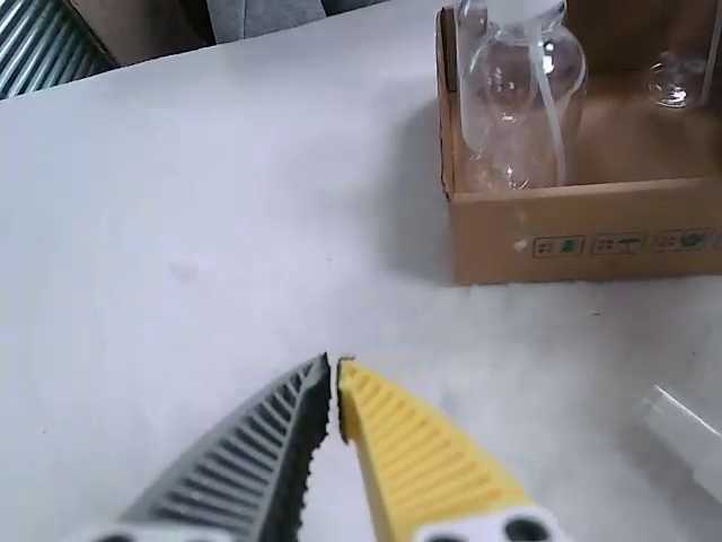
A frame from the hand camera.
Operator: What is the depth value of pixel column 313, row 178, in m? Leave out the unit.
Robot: 0.327
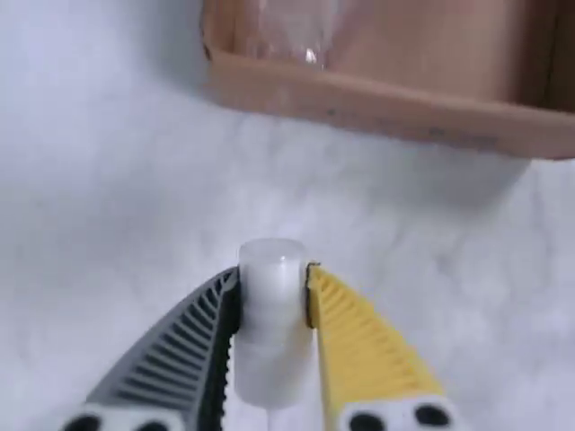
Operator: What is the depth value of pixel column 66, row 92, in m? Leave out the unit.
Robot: 0.169
